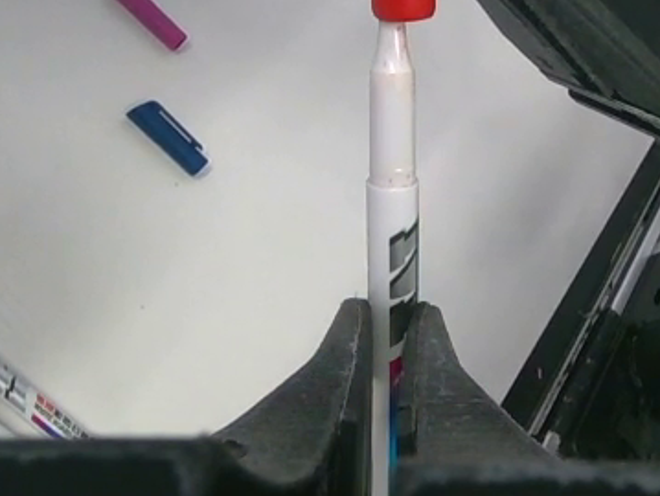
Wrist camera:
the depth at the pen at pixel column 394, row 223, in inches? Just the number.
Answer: 5.2
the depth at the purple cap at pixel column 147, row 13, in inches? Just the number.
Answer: 14.5
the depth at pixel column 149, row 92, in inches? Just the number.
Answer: 14.3
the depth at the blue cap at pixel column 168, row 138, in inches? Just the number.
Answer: 13.8
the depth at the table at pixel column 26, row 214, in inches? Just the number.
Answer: 12.4
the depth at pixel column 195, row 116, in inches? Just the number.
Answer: 14.6
